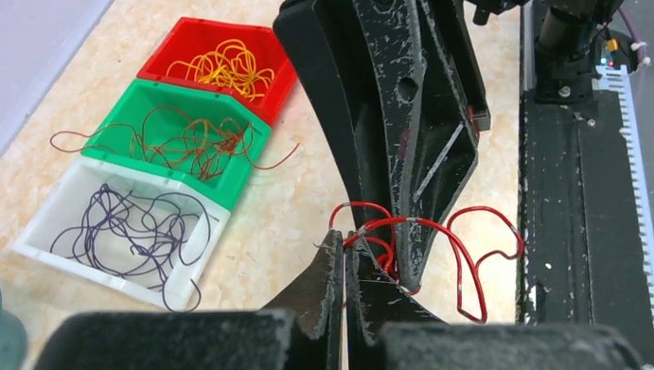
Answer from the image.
Please tell me the depth of point 282,248 as seen from the camera.
~18.4 inches.
Is point 455,141 set back farther from the camera than point 594,76? Write 1 for yes and 0 for no.
0
Of the two, point 602,339 and point 647,139, which one is farther back?
Point 647,139.
How far is point 537,48 from me, looking through this camera?
~21.3 inches.
Depth of point 344,91 from the viewer?
~6.5 inches.
Please compute the straight-line distance between point 455,141 and point 282,248.
~12.4 inches.
